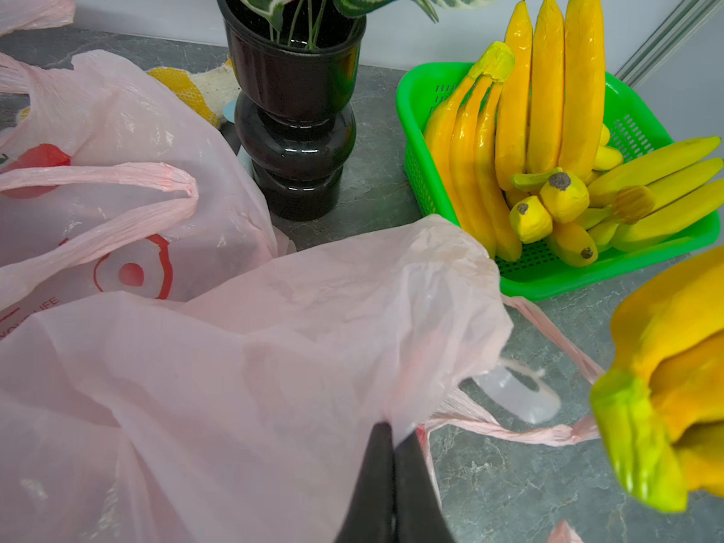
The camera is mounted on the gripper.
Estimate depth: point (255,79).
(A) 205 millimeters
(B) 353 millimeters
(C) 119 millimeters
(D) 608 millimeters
(A)

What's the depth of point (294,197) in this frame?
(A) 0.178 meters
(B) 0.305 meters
(B)

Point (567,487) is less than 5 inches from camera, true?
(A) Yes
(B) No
(B)

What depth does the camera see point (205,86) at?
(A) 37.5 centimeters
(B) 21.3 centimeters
(A)

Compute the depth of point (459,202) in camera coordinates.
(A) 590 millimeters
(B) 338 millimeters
(B)

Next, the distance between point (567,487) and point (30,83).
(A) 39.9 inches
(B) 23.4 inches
(B)

